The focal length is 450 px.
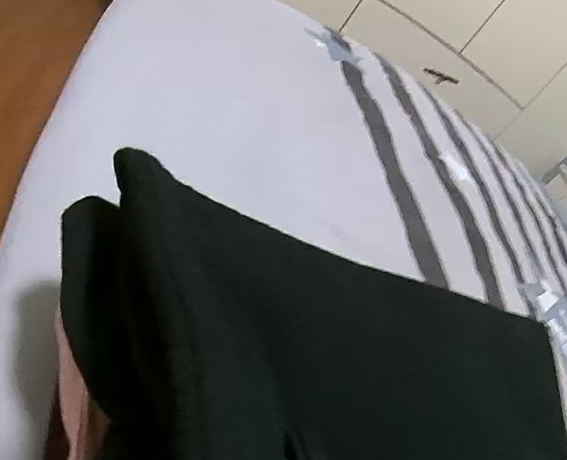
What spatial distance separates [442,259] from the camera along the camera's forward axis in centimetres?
41.1

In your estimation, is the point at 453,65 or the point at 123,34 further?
the point at 453,65

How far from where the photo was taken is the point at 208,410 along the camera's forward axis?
87mm

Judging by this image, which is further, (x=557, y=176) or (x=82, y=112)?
(x=557, y=176)

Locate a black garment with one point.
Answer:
[332, 364]

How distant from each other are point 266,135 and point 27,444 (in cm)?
30.1

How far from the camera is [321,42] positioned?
0.622 metres

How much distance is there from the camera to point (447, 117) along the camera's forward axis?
2.420ft

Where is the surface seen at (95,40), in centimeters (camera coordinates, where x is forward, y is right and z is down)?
(35.3, -16.0, -18.0)

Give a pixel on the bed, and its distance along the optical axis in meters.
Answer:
(223, 82), 0.399 meters

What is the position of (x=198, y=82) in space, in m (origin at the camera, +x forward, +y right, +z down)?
(0.377, -0.070, -0.134)

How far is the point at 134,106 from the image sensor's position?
310mm

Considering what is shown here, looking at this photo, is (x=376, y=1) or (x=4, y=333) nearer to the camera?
(x=4, y=333)

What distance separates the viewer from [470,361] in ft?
0.636

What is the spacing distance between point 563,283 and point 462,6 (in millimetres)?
1003

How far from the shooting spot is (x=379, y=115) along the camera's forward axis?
1.805 feet

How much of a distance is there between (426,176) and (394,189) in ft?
0.309

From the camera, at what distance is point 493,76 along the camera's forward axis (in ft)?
4.648

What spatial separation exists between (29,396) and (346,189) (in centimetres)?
30.4
